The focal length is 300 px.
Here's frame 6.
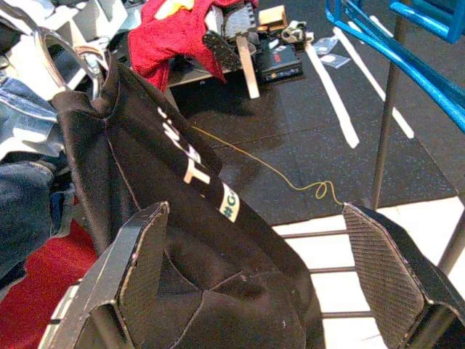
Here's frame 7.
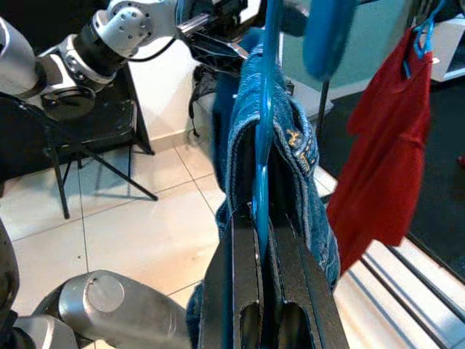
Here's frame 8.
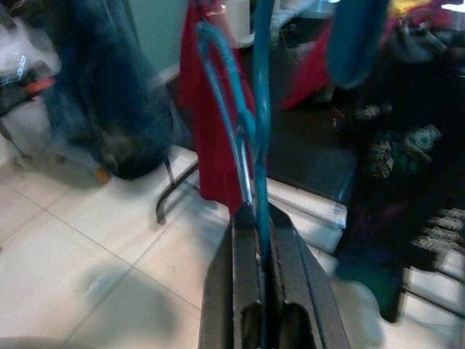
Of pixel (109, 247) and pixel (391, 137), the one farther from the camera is pixel (109, 247).
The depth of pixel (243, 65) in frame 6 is 133 cm.
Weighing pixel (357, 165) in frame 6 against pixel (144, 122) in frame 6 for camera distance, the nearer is pixel (144, 122) in frame 6.
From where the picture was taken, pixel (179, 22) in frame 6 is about 120 cm away.
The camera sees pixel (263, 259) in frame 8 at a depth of 8 cm.
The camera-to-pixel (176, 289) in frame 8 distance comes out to 94 cm.
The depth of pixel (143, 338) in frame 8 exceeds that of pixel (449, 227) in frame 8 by 36 cm.
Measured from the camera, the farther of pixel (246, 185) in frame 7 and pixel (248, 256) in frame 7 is pixel (246, 185) in frame 7.
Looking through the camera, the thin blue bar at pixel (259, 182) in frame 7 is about 9 cm away.
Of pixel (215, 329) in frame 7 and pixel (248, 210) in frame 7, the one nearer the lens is pixel (215, 329) in frame 7.
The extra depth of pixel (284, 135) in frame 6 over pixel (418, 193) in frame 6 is 32 cm.
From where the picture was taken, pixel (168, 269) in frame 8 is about 100 cm away.
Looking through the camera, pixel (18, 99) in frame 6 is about 35 cm away.
